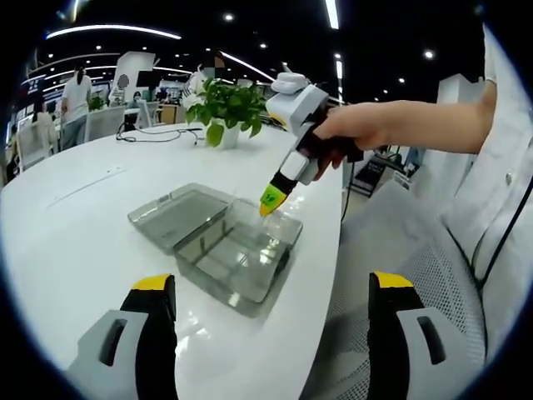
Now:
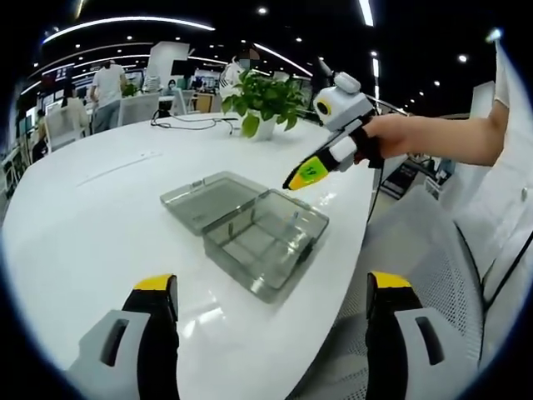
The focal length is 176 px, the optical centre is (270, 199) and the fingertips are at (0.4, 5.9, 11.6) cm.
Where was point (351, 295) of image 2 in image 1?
[336, 296]
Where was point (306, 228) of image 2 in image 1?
[279, 235]
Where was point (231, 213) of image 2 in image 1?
[202, 227]
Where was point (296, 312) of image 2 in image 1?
[282, 322]
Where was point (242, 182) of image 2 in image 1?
[210, 193]
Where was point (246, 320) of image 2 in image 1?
[232, 337]
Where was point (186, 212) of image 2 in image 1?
[155, 229]
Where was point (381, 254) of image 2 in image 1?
[360, 254]
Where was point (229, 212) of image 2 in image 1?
[199, 225]
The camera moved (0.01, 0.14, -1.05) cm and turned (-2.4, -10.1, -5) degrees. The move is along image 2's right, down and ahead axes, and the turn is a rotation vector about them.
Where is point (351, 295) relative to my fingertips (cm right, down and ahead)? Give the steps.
In image 1: (336, 296)
Lens distortion: too large to triangulate
Depth by eye ≈ 22.2 cm
Right of the camera ≈ 12.7 cm
Down from the camera ≈ 15.0 cm
Offset = (right, down, depth) - fingertips = (12.7, 15.0, 22.2) - (0.4, 5.9, 11.6) = (12.3, 9.1, 10.6) cm
Is that point where the fingertips would close? no
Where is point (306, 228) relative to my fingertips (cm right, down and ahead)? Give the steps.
In image 1: (279, 235)
Lens distortion: small
With the camera's turn undone = (279, 235) rotated by (2.4, 10.1, 5) degrees = (308, 230)
Parallax in x = 308 - 306 = 2 px, too small to triangulate
Depth by eye ≈ 29.5 cm
Right of the camera ≈ 6.2 cm
Down from the camera ≈ 5.1 cm
Offset = (right, down, depth) - fingertips = (6.2, 5.1, 29.5) - (0.4, 5.9, 11.6) = (5.8, -0.8, 17.9) cm
Is that point where the fingertips would close? no
